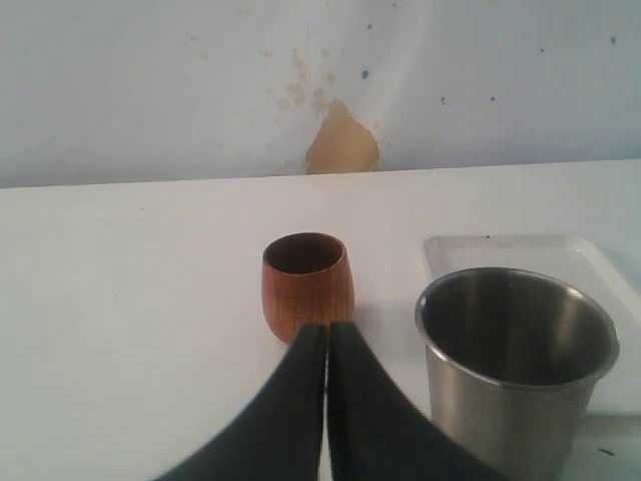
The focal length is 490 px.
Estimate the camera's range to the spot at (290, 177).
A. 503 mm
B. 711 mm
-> B
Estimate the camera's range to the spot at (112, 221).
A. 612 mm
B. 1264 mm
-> A
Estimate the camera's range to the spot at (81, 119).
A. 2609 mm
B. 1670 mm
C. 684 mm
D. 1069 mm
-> C
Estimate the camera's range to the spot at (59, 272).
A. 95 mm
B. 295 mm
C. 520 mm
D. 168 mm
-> C
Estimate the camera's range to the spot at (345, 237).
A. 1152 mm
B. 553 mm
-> B
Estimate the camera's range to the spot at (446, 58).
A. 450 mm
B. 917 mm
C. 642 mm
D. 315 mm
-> C
